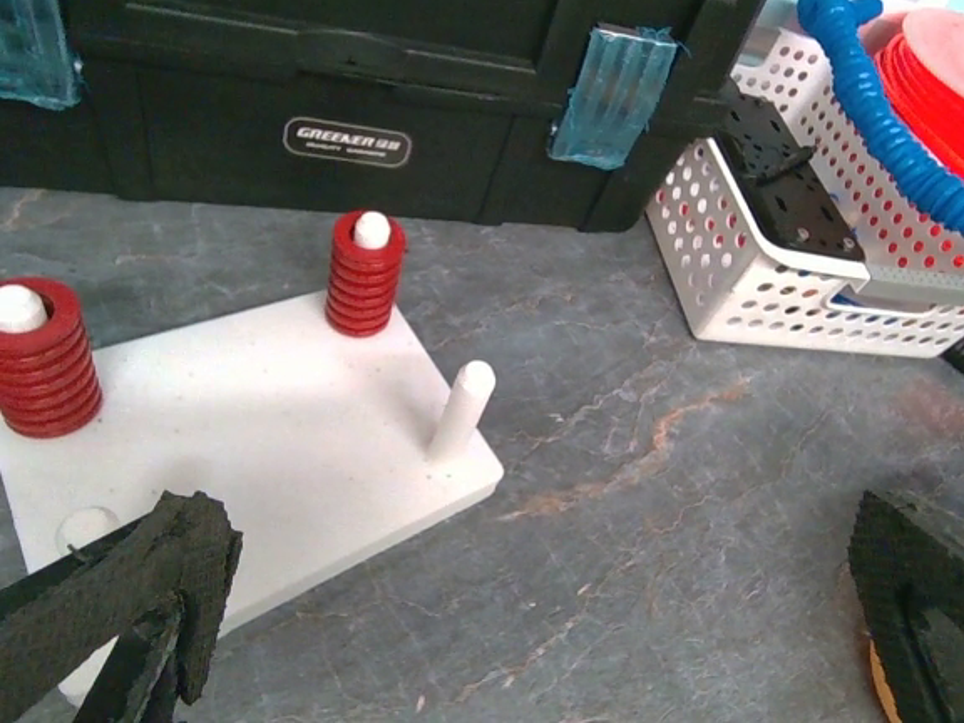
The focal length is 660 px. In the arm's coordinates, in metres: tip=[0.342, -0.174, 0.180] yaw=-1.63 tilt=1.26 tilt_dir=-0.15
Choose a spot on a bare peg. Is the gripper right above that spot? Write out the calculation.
Bare peg: pixel (462, 410)
Going straight down, the gripper lands: below the picture
Gap right in the picture ~ -0.003 m
Gap up in the picture ~ 0.109 m
Picture right, in the arm's axes = (cos(yaw), sin(yaw)) = (cos(-1.63), sin(-1.63)) = (-0.059, -0.998)
Picture up, in the arm's axes = (-sin(yaw), cos(yaw)) = (0.998, -0.059)
Move = gap right * picture right + gap up * picture up = -0.003 * (-0.059, -0.998) + 0.109 * (0.998, -0.059) = (0.109, -0.003) m
Target = tip + move = (0.342, -0.174) + (0.109, -0.003) = (0.451, -0.177) m
Distance to move = sqrt(0.109**2 + (-0.003)**2) = 0.109 m
Lined up (within 0.02 m)? 0.109 >= 0.02, so no
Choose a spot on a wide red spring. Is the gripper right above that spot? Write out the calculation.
Wide red spring: pixel (44, 358)
Going straight down, the gripper lands: below the picture
Gap right in the picture ~ -0.136 m
Gap up in the picture ~ 0.091 m
Picture right, in the arm's axes = (cos(yaw), sin(yaw)) = (cos(-1.63), sin(-1.63)) = (-0.059, -0.998)
Picture up, in the arm's axes = (-sin(yaw), cos(yaw)) = (0.998, -0.059)
Move = gap right * picture right + gap up * picture up = -0.136 * (-0.059, -0.998) + 0.091 * (0.998, -0.059) = (0.099, 0.130) m
Target = tip + move = (0.342, -0.174) + (0.099, 0.130) = (0.441, -0.044) m
Distance to move = sqrt(0.099**2 + 0.130**2) = 0.163 m
Lined up (within 0.02 m)? 0.163 >= 0.02, so no
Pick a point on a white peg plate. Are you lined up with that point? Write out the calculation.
White peg plate: pixel (253, 404)
Going straight down, the gripper lands: below the picture
Gap right in the picture ~ -0.083 m
Gap up in the picture ~ 0.119 m
Picture right, in the arm's axes = (cos(yaw), sin(yaw)) = (cos(-1.63), sin(-1.63)) = (-0.059, -0.998)
Picture up, in the arm's axes = (-sin(yaw), cos(yaw)) = (0.998, -0.059)
Move = gap right * picture right + gap up * picture up = -0.083 * (-0.059, -0.998) + 0.119 * (0.998, -0.059) = (0.124, 0.076) m
Target = tip + move = (0.342, -0.174) + (0.124, 0.076) = (0.466, -0.098) m
Distance to move = sqrt(0.124**2 + 0.076**2) = 0.145 m
Lined up (within 0.02 m)? 0.145 >= 0.02, so no
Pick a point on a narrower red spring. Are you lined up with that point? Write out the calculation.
Narrower red spring: pixel (365, 275)
Going straight down, the gripper lands: below the picture
Gap right in the picture ~ -0.051 m
Gap up in the picture ~ 0.161 m
Picture right, in the arm's axes = (cos(yaw), sin(yaw)) = (cos(-1.63), sin(-1.63)) = (-0.059, -0.998)
Picture up, in the arm's axes = (-sin(yaw), cos(yaw)) = (0.998, -0.059)
Move = gap right * picture right + gap up * picture up = -0.051 * (-0.059, -0.998) + 0.161 * (0.998, -0.059) = (0.164, 0.041) m
Target = tip + move = (0.342, -0.174) + (0.164, 0.041) = (0.506, -0.133) m
Distance to move = sqrt(0.164**2 + 0.041**2) = 0.169 m
Lined up (within 0.02 m)? 0.169 >= 0.02, so no
